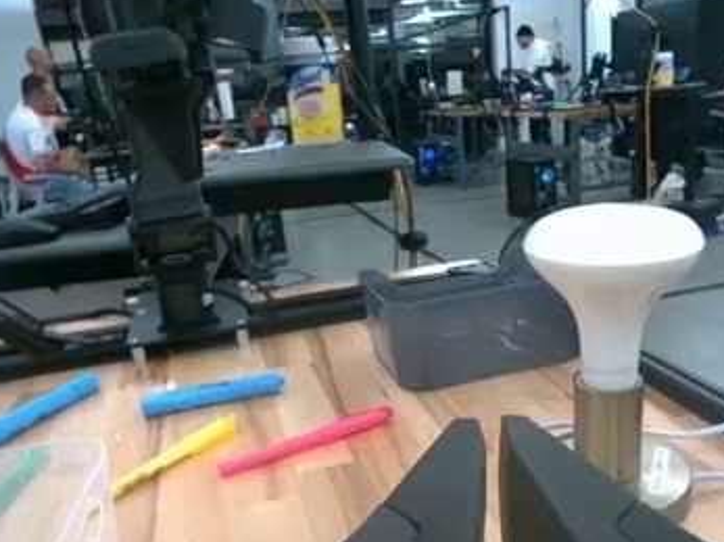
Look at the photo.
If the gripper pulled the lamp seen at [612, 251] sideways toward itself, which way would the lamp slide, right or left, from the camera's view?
left
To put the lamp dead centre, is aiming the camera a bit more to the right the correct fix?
yes
